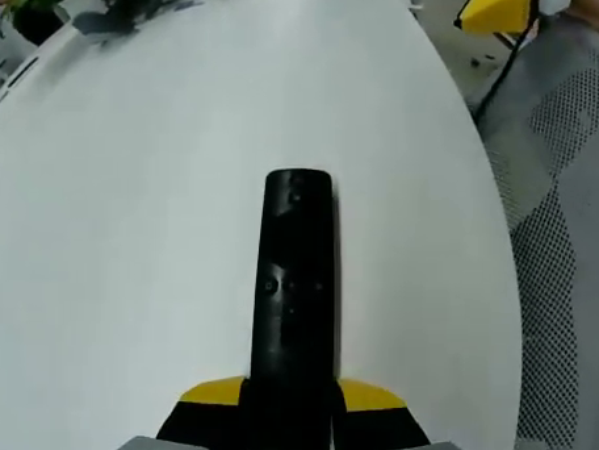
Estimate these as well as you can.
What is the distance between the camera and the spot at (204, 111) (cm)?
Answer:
20.2
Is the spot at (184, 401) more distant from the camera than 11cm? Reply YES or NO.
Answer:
NO.
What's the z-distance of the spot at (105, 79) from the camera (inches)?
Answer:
9.8
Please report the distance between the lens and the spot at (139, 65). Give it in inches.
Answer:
9.9
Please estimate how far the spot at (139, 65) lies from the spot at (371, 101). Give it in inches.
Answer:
10.6
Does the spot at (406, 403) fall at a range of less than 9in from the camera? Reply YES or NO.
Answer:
YES.
